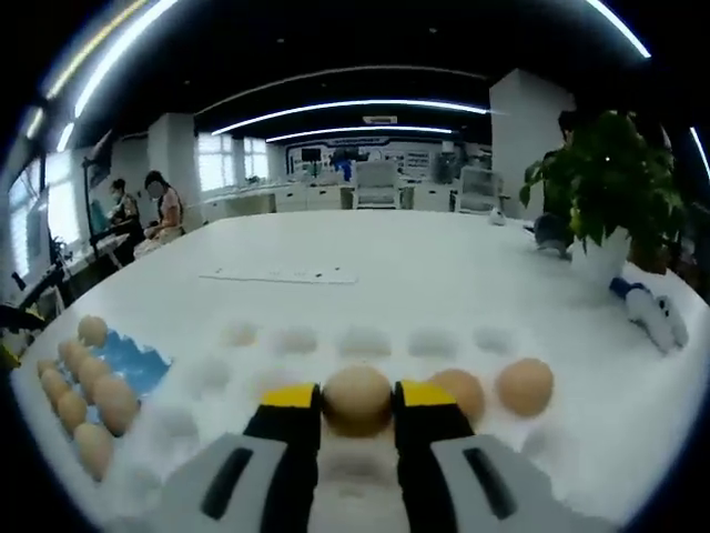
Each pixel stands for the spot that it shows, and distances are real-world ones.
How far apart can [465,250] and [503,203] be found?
7.806 feet

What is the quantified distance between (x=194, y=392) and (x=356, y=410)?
0.362 feet

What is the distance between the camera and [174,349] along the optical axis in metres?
0.187

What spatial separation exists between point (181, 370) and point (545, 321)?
366mm

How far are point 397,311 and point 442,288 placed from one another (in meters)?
0.085

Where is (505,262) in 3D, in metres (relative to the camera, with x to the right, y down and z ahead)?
(0.275, -0.023, 0.373)

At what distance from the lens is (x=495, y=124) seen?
2.525m

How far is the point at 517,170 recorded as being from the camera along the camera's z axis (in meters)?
2.274

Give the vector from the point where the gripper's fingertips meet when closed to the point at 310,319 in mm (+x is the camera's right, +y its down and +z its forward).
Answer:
(-63, -7, 119)

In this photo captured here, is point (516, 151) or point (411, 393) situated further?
point (516, 151)

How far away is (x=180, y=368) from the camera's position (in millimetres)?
128

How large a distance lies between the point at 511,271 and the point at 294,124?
6.586 m

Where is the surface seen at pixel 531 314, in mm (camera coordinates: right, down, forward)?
(214, 49, 225)

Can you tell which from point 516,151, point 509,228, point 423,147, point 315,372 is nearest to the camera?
point 315,372

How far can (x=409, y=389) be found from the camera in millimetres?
94

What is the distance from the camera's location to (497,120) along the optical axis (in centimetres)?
244.3

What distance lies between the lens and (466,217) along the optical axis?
29.78 inches

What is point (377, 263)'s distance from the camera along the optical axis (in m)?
0.381

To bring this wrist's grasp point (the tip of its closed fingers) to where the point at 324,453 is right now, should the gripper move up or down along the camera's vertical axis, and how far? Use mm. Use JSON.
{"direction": "down", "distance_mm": 31}

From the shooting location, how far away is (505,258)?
1.286ft

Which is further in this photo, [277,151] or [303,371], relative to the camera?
[277,151]

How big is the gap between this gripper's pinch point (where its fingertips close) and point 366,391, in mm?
30

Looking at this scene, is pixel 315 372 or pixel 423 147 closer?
pixel 315 372

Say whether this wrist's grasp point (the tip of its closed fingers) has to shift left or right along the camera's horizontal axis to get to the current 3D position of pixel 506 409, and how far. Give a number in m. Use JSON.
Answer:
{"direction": "right", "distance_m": 0.072}

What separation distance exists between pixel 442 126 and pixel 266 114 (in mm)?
4211

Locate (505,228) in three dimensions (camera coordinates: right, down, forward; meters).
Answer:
(0.474, -0.151, 0.633)

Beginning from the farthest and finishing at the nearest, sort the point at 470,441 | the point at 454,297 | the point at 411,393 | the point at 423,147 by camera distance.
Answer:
the point at 423,147
the point at 454,297
the point at 411,393
the point at 470,441
